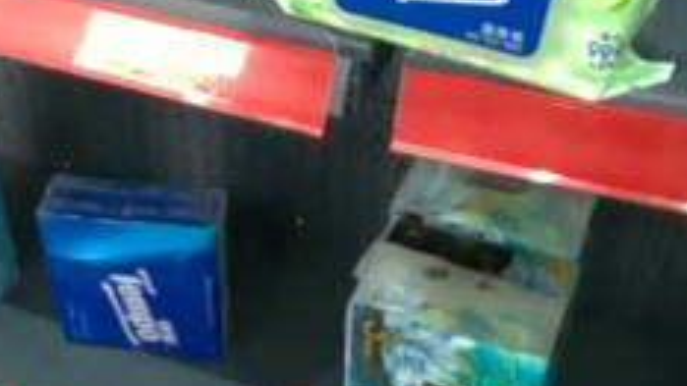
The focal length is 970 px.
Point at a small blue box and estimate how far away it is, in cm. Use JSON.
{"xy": [134, 234], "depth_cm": 77.7}
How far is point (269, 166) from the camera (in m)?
0.96
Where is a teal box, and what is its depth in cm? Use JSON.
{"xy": [449, 328], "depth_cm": 61.3}
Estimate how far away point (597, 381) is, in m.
0.83
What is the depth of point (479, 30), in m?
0.42
